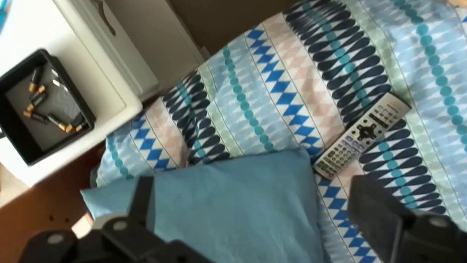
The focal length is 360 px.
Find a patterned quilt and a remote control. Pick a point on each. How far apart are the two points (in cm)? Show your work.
Patterned quilt: pixel (373, 38), depth ≈ 65.2 cm
Remote control: pixel (366, 132), depth ≈ 63.1 cm
Gap in the image plane ≈ 17.1 cm
Depth gap = 65.2 - 63.1 = 2.1 cm
Total distance = sqrt(gap in the image plane^2 + depth gap^2) = sqrt(17.1^2 + 2.1^2) = 17.2 cm
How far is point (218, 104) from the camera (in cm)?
73.5
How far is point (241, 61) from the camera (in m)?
0.77
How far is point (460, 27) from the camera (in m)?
0.59
